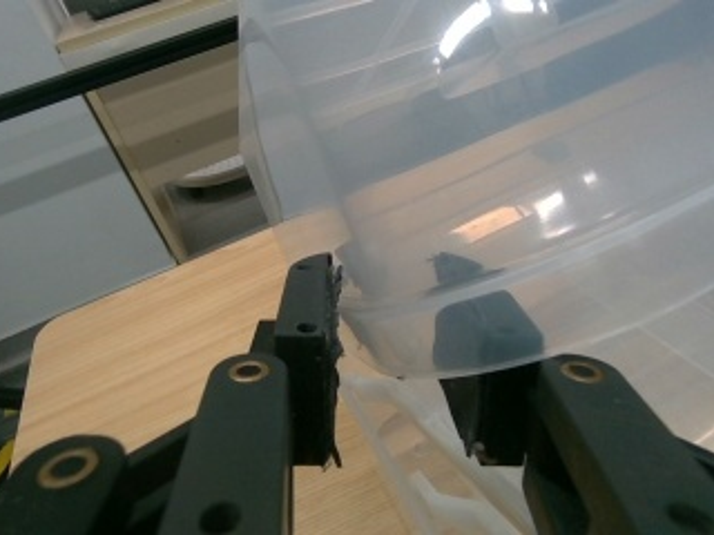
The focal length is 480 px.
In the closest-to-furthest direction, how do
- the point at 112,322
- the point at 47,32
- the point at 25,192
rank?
the point at 112,322, the point at 47,32, the point at 25,192

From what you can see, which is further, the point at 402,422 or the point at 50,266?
the point at 50,266

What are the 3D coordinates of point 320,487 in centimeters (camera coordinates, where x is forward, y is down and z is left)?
(27.6, 12.6, 2.1)

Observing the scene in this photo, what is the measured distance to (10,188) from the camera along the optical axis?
1.166 meters

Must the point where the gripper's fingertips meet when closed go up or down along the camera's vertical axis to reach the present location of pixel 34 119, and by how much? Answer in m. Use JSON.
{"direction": "up", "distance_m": 0.366}

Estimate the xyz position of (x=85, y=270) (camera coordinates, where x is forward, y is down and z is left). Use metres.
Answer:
(1.348, 0.010, 0.781)

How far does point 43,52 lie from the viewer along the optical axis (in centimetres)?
108.2

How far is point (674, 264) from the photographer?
79 mm

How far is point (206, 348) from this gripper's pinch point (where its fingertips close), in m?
0.305

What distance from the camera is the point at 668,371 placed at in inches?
11.09

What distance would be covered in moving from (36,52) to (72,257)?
0.532 m

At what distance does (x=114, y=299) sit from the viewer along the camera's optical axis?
461 mm

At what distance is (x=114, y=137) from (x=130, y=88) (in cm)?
13.3

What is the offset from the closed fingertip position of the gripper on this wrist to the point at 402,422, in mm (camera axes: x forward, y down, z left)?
(182, 88, -22)

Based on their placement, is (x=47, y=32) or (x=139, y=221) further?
(x=139, y=221)

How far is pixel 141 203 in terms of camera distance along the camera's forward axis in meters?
1.328

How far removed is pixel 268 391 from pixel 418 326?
2.9 centimetres

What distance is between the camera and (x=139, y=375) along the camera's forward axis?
1.229ft

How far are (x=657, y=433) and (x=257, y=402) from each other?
5.1 centimetres

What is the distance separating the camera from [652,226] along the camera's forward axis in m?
0.078

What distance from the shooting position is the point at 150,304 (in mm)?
445

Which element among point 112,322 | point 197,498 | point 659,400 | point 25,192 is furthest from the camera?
point 25,192

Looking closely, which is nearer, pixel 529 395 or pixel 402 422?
pixel 529 395

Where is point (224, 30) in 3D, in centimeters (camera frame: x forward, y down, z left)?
(94.0, -47.1, 26.4)

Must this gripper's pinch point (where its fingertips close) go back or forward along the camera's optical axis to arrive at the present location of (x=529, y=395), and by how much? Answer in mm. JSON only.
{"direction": "back", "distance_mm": 32}

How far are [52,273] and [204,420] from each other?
1503 millimetres

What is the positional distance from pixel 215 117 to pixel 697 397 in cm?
131.0
